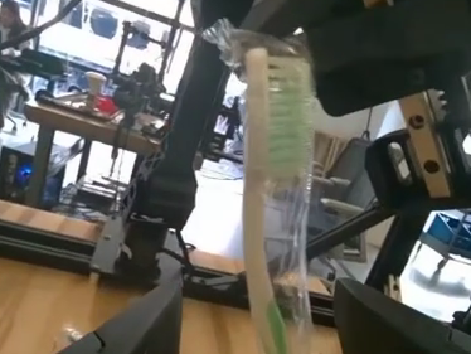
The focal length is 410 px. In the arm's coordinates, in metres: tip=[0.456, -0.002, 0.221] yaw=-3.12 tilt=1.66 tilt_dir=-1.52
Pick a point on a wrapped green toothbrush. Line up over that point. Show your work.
Wrapped green toothbrush: at (276, 228)
Going straight down, the gripper lands at: (263, 290)
Gap right in the picture ≈ -0.003 m
Gap up in the picture ≈ -0.004 m
Picture right, in the arm's axes = (cos(yaw), sin(yaw)) = (cos(-3.12), sin(-3.12)) = (-1.000, -0.022)
Picture up, in the arm's axes = (-sin(yaw), cos(yaw)) = (0.022, -1.000)
Move = gap right × picture right + gap up × picture up = -0.003 × (-1.000, -0.022) + (-0.004) × (0.022, -1.000) = (0.003, 0.004) m
Goal = tip + move = (0.456, -0.002) + (0.003, 0.004) = (0.459, 0.002) m
Distance to move = √(0.003² + 0.004²) = 0.005 m
Lined up to begin with (within 0.02 m)? 0.005 < 0.02, so yes
